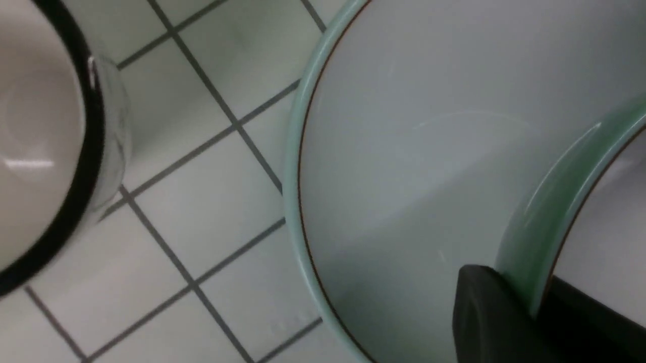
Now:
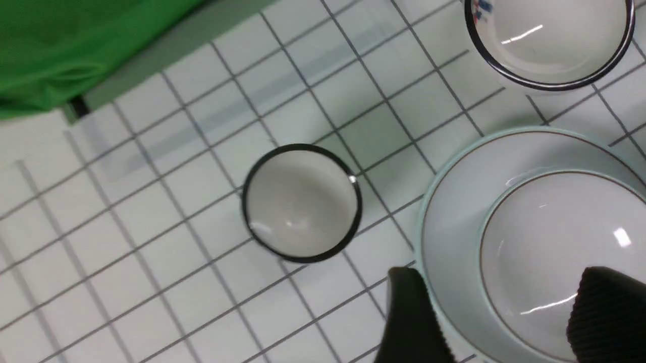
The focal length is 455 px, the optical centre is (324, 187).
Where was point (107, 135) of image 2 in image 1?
out of view
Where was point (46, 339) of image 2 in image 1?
out of view
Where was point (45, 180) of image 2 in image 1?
out of view
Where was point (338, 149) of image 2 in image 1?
out of view
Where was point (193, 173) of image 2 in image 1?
out of view
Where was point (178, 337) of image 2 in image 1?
out of view
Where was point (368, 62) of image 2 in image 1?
out of view
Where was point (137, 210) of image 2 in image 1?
out of view
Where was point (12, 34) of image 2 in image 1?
out of view
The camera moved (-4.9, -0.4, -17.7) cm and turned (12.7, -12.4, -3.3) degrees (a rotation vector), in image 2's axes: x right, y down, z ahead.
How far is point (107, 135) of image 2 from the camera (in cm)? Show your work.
Same point in image 1: out of view, so can't triangulate
Depth ≈ 36.4 cm
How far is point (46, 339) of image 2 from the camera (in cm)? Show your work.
Same point in image 1: out of view, so can't triangulate
Depth ≈ 35.8 cm
